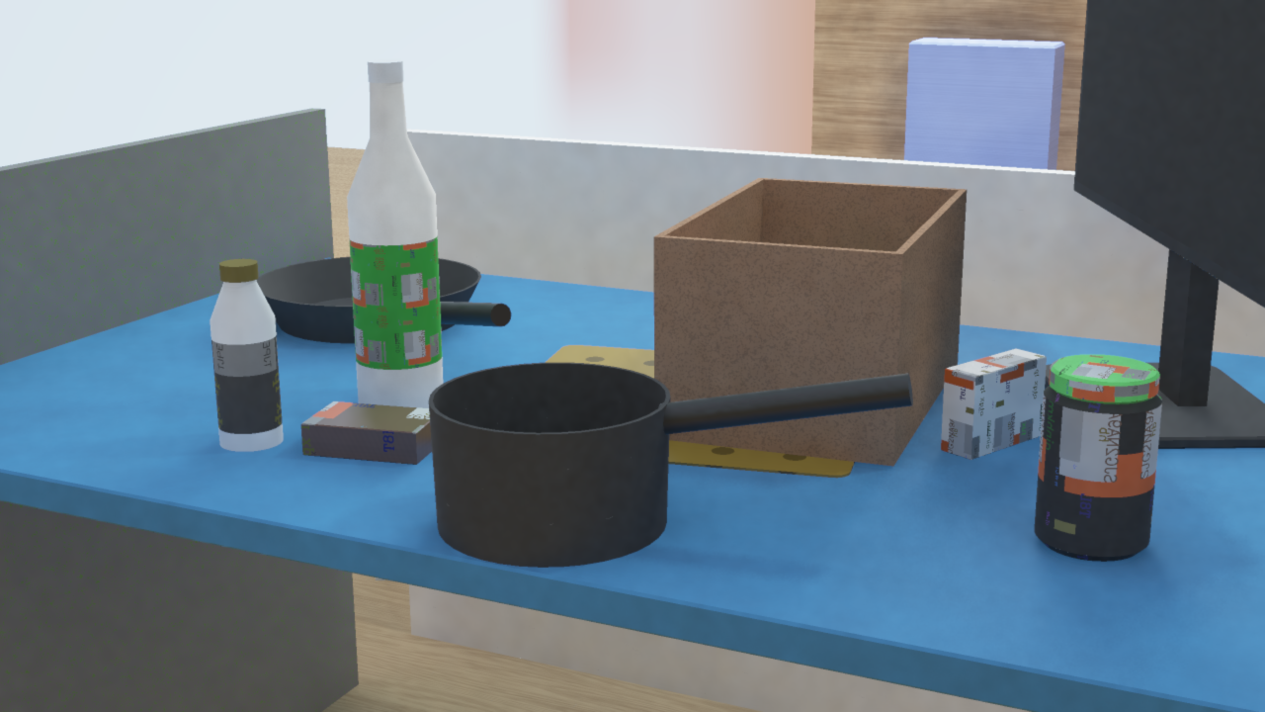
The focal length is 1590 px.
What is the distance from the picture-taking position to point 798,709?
2.08 metres

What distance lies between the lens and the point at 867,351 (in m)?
1.23

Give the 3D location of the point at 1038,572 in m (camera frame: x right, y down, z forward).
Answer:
(0.269, 0.143, 1.056)

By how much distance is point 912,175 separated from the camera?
183.5cm

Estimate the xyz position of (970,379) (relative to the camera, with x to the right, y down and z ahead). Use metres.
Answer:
(0.267, 0.018, 1.252)

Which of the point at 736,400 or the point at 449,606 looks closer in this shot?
the point at 736,400

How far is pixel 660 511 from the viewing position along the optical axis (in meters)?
1.11

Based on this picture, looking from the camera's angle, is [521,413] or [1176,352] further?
[1176,352]

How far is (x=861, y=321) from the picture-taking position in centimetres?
122.8

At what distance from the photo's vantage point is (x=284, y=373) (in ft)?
4.97

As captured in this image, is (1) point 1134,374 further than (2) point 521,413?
No

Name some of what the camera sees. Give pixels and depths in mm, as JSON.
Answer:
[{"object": "box", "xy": [369, 433], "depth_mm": 1266}]

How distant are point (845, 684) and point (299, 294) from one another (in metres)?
0.86

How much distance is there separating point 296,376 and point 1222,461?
825 millimetres

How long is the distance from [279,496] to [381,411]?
139 mm

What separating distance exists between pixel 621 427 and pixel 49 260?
796 mm

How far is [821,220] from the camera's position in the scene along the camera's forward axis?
1522mm

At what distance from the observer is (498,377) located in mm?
1189
